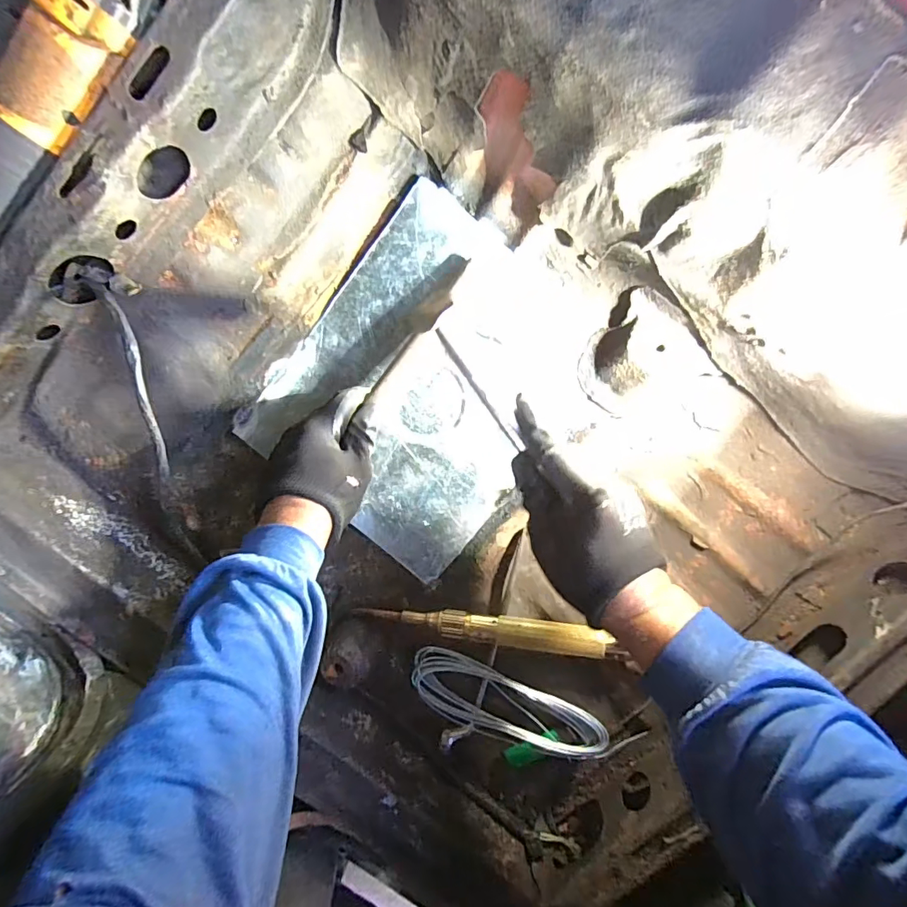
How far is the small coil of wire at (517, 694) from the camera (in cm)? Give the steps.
Endpoints: (415, 655), (629, 745)
Actual size: about 23.4 cm
Size in the image = sqrt((629 - 415)^2 + (745 - 655)^2) = 232 px
Focal length: about 480 px
Depth = focal length * actual size / size in the image = 480 * 23.4 / 232 = 48.4 cm
